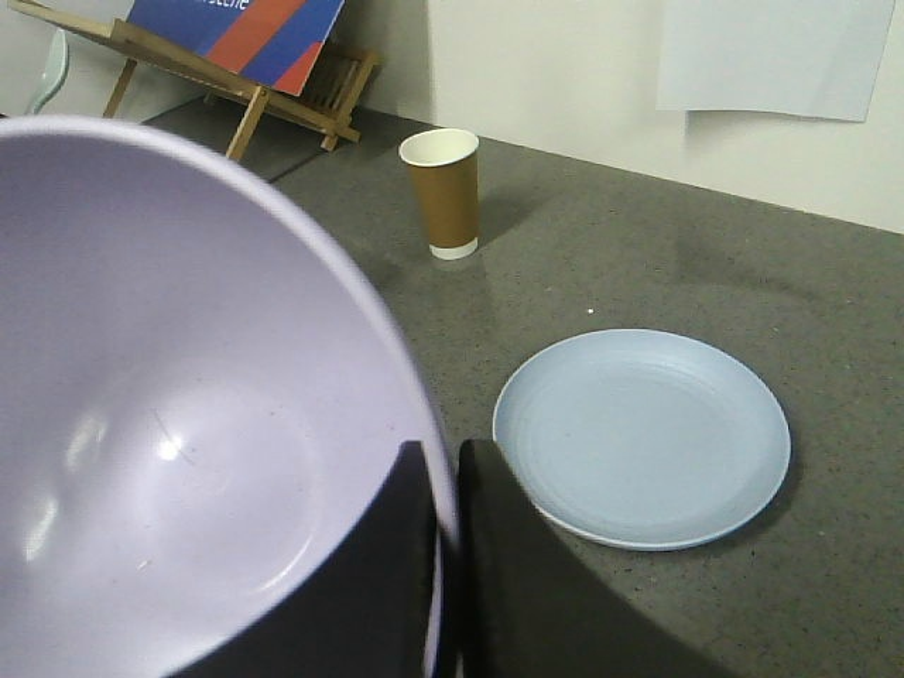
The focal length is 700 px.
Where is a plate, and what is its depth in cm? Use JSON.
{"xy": [647, 444], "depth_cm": 55.0}
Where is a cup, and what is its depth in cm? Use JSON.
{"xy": [447, 163], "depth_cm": 72.2}
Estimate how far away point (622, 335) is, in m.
0.625
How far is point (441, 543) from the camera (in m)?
0.099
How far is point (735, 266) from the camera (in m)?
0.727
